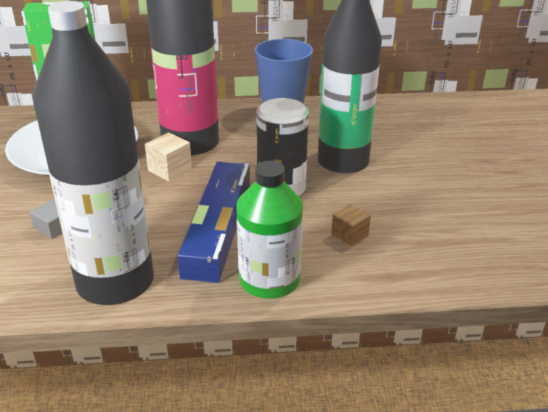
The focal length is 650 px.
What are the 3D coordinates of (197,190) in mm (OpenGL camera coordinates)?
(-104, 22, -893)

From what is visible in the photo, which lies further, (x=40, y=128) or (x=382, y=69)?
(x=382, y=69)

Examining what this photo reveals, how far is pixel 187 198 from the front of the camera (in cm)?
87.7

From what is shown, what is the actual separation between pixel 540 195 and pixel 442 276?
0.23 meters

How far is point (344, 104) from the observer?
0.87 m

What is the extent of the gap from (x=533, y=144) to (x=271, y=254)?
53.0 cm

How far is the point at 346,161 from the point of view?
918mm

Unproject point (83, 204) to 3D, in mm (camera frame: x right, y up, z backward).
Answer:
(-183, 1, -632)

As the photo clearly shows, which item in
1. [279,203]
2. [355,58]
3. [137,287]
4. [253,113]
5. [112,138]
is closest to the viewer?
[112,138]

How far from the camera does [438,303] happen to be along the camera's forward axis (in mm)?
714

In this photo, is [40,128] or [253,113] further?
[253,113]

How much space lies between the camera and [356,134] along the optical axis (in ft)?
2.93

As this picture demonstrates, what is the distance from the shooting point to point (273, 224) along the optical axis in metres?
0.66

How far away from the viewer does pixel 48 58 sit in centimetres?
57.7

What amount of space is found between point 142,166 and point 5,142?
0.23m

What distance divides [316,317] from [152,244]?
8.95 inches

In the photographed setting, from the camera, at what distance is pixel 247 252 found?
2.273ft
